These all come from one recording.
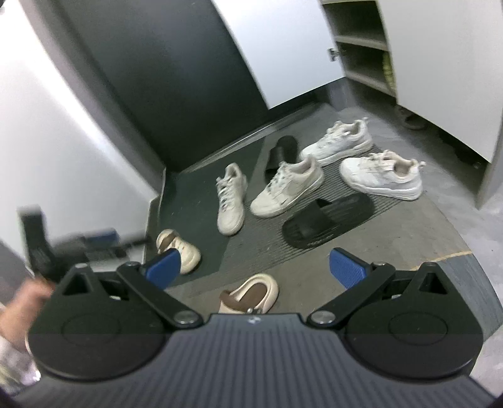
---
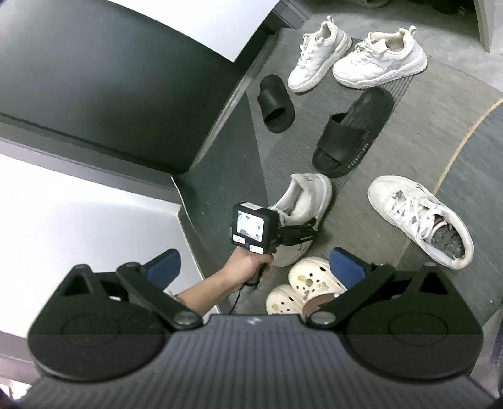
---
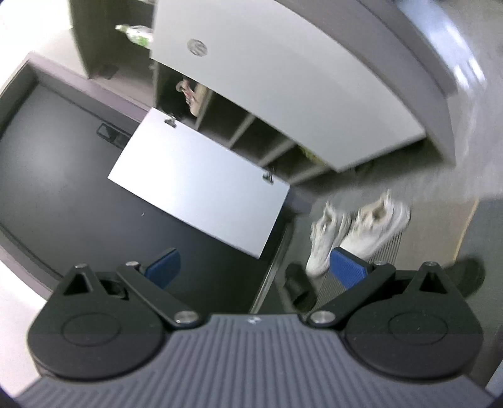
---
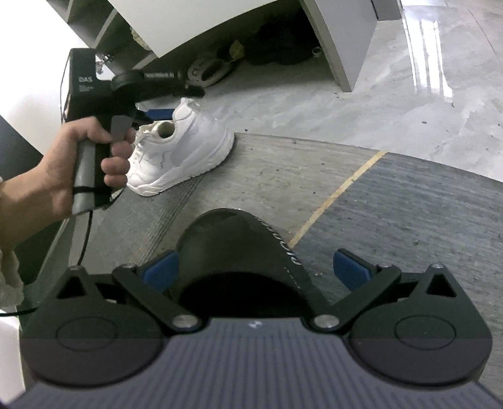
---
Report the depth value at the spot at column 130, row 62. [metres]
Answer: Roughly 0.643 m.
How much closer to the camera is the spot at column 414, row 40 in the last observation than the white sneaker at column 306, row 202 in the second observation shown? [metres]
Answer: 0.231 m.
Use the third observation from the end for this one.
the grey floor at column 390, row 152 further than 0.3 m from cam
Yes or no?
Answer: Yes.
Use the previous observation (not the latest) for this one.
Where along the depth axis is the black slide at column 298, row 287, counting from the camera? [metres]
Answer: Roughly 0.862 m.
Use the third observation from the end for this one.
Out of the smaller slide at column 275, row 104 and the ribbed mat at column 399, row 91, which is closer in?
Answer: The ribbed mat.
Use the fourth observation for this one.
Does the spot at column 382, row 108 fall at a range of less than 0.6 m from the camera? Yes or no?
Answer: Yes.
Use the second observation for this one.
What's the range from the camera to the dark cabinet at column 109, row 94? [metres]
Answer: Roughly 0.801 m.
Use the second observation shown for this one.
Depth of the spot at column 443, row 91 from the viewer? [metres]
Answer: Roughly 0.389 m.
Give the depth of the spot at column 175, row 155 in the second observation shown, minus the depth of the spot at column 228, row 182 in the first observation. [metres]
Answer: 0.270 m.
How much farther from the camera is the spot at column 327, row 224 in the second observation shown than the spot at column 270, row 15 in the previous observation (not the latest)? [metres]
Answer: 0.203 m.
